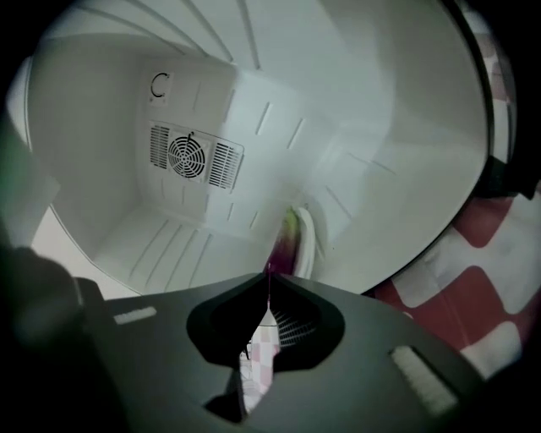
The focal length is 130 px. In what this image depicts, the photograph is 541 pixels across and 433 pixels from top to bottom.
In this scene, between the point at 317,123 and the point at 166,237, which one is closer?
the point at 317,123

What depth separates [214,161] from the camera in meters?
0.225

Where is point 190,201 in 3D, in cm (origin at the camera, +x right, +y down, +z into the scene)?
(-20.0, -3.0, 28.6)

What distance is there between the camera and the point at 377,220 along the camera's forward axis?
113 millimetres

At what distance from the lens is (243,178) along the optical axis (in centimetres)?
24.6

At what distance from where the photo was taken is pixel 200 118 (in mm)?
184

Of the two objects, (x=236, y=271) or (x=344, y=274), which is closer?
(x=344, y=274)

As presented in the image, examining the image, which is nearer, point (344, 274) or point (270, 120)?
point (344, 274)

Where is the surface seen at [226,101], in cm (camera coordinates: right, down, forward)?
(-7.7, -19.2, 17.0)

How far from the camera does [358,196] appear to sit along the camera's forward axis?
141mm

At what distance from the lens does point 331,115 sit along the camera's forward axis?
169 millimetres

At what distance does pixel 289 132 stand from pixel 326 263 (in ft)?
0.713

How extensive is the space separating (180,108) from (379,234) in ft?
1.187

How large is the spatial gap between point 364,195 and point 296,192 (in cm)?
14.4

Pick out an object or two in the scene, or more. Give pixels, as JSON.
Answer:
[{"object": "eggplant", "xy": [284, 243]}, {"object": "white dish", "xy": [309, 238]}]

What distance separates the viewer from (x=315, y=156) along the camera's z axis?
0.709 ft

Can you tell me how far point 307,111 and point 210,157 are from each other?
0.636 ft

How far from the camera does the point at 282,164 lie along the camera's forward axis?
0.229 m
